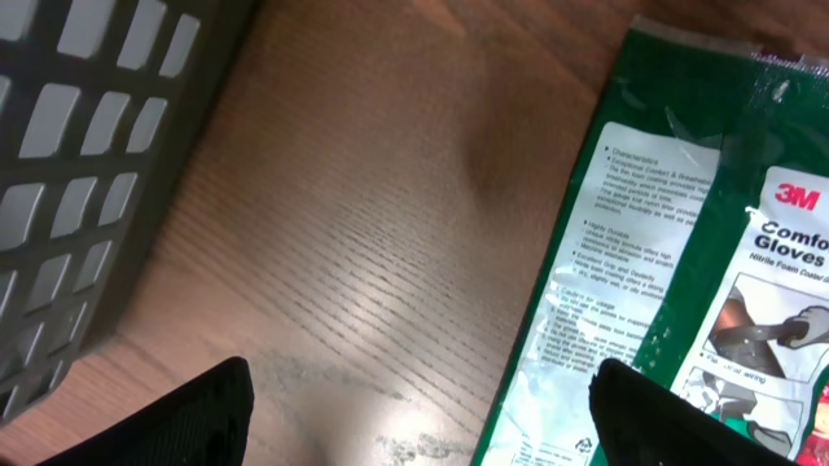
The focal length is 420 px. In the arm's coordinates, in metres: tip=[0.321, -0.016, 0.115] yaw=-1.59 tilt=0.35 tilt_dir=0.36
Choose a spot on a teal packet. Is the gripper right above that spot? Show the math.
Teal packet: pixel (683, 282)
Where the gripper would land: (448, 266)
Gap right in the picture ≈ 0.106 m
Gap up in the picture ≈ 0.000 m
Picture right, in the arm's axes = (cos(yaw), sin(yaw)) = (cos(-1.59), sin(-1.59)) = (-0.019, -1.000)
Picture up, in the arm's axes = (-sin(yaw), cos(yaw)) = (1.000, -0.019)
Move = gap right × picture right + gap up × picture up = 0.106 × (-0.019, -1.000) + 0.000 × (1.000, -0.019) = (-0.002, -0.106) m
New position = tip + move = (0.321, -0.016) + (-0.002, -0.106) = (0.319, -0.122) m
Length of the move = √((-0.002)² + (-0.106)²) = 0.106 m
Lined up (within 0.02 m)? 0.106 ≥ 0.02, so no
